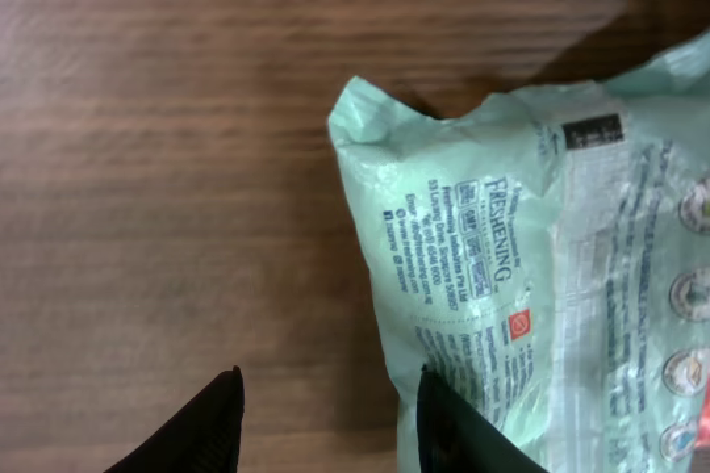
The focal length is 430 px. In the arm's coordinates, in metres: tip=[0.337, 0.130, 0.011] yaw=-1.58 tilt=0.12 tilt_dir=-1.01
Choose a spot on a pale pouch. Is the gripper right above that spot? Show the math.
Pale pouch: at (569, 250)
Where the gripper would land: (320, 334)
Offset right in the image: about 0.049 m
Offset up in the image: about 0.033 m
Image right, in the arm's axes = (cos(yaw), sin(yaw)) = (cos(-1.58), sin(-1.58)) = (-0.009, -1.000)
Image up, in the arm's axes = (-sin(yaw), cos(yaw)) = (1.000, -0.009)
Move = offset right * image right + offset up * image up = 0.049 * (-0.009, -1.000) + 0.033 * (1.000, -0.009) = (0.033, -0.049) m
Target = tip + move = (0.337, 0.130) + (0.033, -0.049) = (0.370, 0.081) m
Distance to move = sqrt(0.033^2 + (-0.049)^2) = 0.059 m
Lined up (within 0.02 m)? 0.059 >= 0.02, so no
